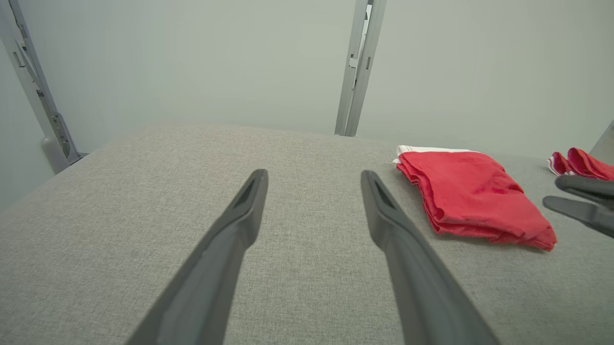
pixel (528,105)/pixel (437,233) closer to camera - Pixel (437,233)
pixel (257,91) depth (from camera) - 0.757 meters
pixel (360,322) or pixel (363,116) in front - Pixel (360,322)
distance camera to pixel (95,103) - 0.779 meters
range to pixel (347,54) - 0.696 meters
